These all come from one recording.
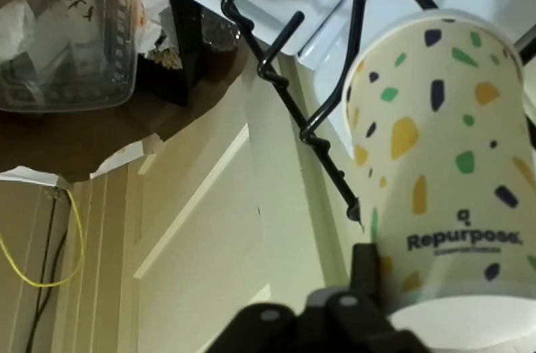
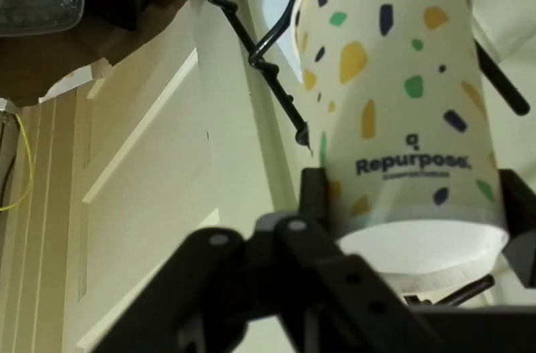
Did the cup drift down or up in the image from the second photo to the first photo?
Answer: Down
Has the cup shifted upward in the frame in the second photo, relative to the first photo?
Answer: Yes
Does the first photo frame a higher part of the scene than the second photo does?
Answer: Yes
